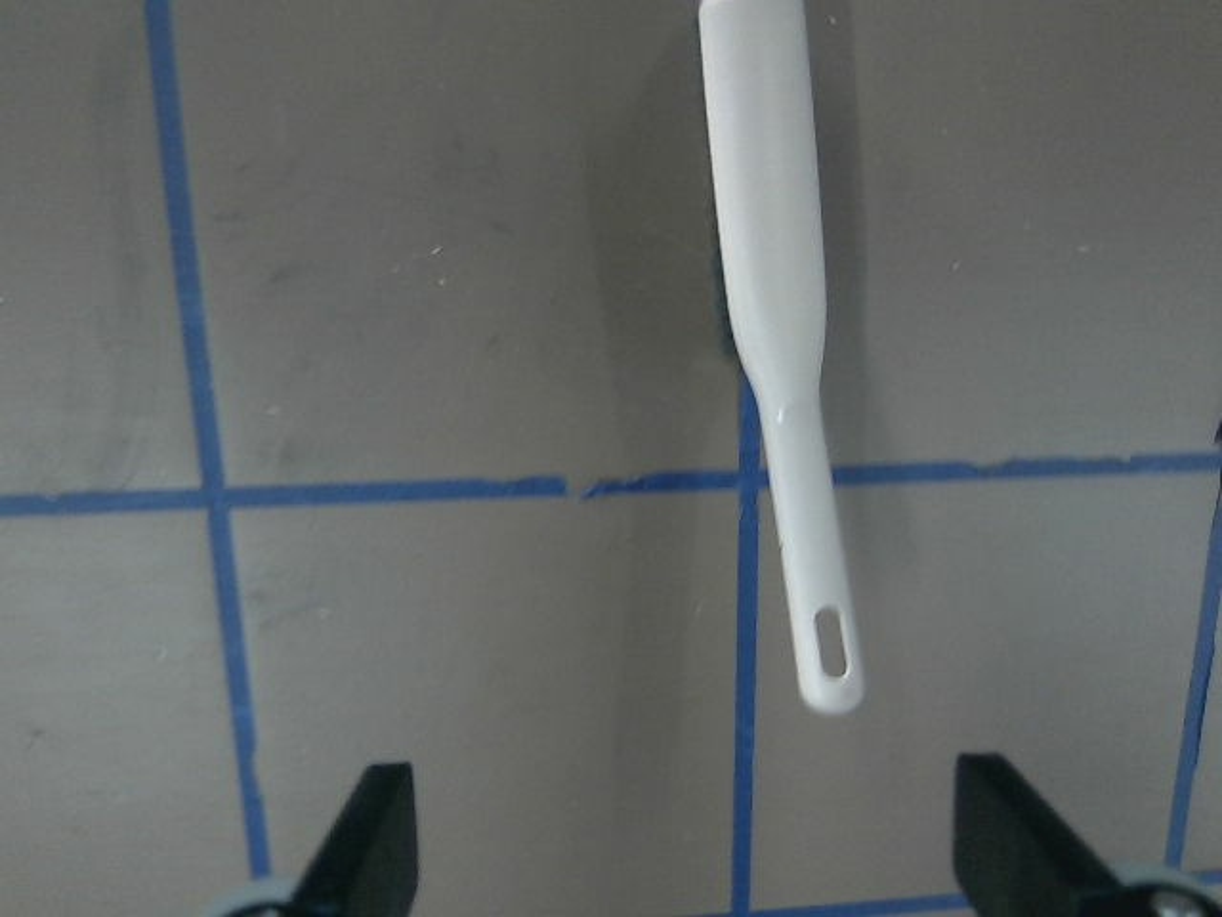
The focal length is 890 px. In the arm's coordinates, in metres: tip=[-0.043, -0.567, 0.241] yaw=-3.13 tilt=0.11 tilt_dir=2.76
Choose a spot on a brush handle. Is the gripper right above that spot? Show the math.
Brush handle: pixel (821, 619)
Going straight down, the gripper lands at: (591, 510)
Error right in the image ~ 0.087 m
Error up in the image ~ -0.036 m
Image right, in the arm's axes = (cos(yaw), sin(yaw)) = (cos(-3.13), sin(-3.13)) = (-1.000, -0.012)
Image up, in the arm's axes = (-sin(yaw), cos(yaw)) = (0.012, -1.000)
Move = error right * image right + error up * image up = 0.087 * (-1.000, -0.012) + (-0.036) * (0.012, -1.000) = (-0.087, 0.035) m
New position = tip + move = (-0.043, -0.567) + (-0.087, 0.035) = (-0.130, -0.532) m
Distance to move = sqrt((-0.087)**2 + 0.035**2) = 0.094 m
Lined up (within 0.02 m)? 0.094 >= 0.02, so no
